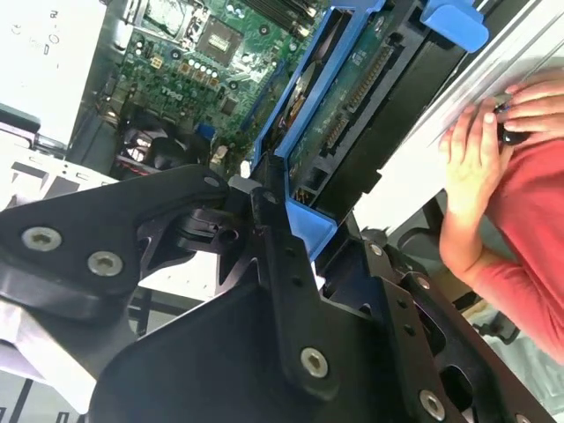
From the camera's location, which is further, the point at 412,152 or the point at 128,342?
the point at 412,152

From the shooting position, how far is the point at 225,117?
0.462m

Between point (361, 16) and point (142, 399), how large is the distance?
0.138 metres

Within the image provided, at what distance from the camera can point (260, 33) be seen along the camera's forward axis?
396 millimetres

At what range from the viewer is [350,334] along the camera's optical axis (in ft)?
0.266

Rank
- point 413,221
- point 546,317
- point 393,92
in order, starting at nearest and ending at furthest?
point 393,92, point 546,317, point 413,221

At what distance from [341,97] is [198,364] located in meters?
0.099

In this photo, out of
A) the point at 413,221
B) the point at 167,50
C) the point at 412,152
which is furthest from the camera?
the point at 413,221

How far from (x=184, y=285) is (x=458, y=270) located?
583mm

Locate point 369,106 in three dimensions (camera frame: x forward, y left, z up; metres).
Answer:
(0.115, -0.029, 0.034)

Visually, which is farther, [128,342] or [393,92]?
[393,92]

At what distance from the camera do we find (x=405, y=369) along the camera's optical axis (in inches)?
2.81

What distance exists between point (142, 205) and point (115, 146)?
30.9cm

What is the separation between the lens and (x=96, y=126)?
37.7 cm

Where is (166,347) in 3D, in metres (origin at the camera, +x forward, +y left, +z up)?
(0.062, 0.020, -0.024)

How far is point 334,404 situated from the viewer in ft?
0.206

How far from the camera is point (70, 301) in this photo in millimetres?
61

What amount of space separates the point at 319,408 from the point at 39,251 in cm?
5.8

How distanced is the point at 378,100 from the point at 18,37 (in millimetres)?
272

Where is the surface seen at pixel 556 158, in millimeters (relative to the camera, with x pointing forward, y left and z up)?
(622, -497, 93)

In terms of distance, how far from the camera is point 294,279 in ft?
0.265

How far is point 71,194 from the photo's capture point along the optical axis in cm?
7.7

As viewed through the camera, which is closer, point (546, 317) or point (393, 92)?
point (393, 92)
